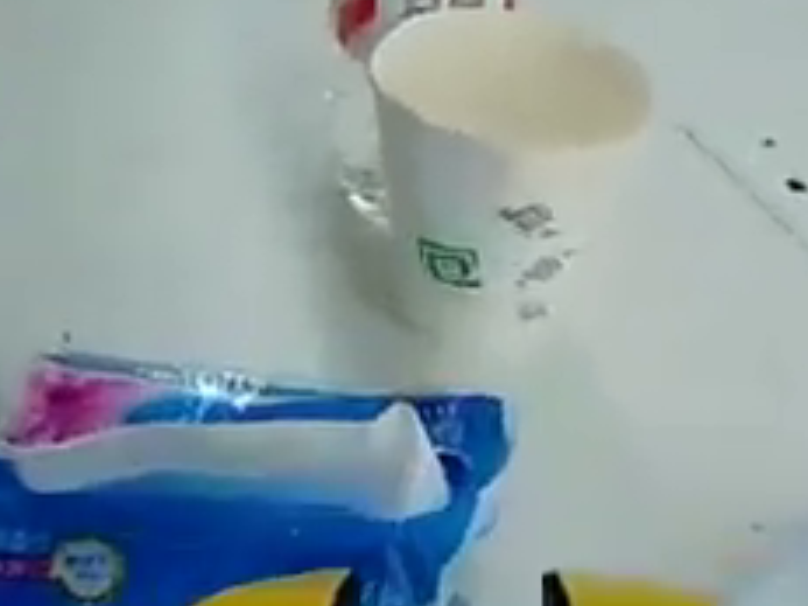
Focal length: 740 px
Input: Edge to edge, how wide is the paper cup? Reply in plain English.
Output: Side to side, the width of the paper cup is about 62 millimetres.
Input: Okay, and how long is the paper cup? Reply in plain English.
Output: Judging from the image, the paper cup is about 93 millimetres long.
